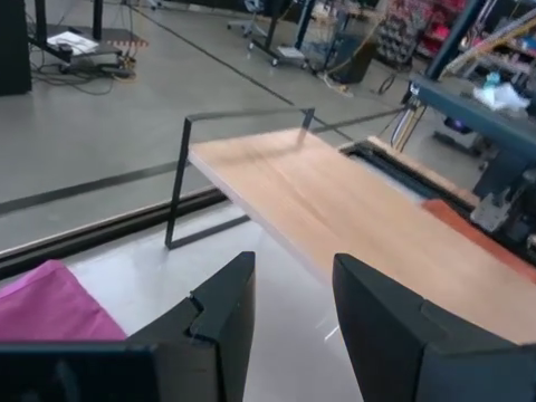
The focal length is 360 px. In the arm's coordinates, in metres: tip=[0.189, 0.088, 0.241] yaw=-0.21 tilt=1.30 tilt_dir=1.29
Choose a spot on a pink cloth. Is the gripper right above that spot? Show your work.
Pink cloth: at (42, 308)
Going straight down, the gripper lands: below the picture
Offset right in the picture ≈ -0.161 m
Offset up in the picture ≈ 0.138 m
Picture right, in the arm's axes = (cos(yaw), sin(yaw)) = (cos(-0.21), sin(-0.21)) = (0.978, -0.208)
Picture up, in the arm's axes = (-sin(yaw), cos(yaw)) = (0.208, 0.978)
Move = offset right × picture right + offset up × picture up = -0.161 × (0.978, -0.208) + 0.138 × (0.208, 0.978) = (-0.129, 0.168) m
New position = tip + move = (0.189, 0.088) + (-0.129, 0.168) = (0.060, 0.256) m
Length of the move = √((-0.129)² + 0.168²) = 0.212 m
Lined up (within 0.02 m)? 0.212 ≥ 0.02, so no
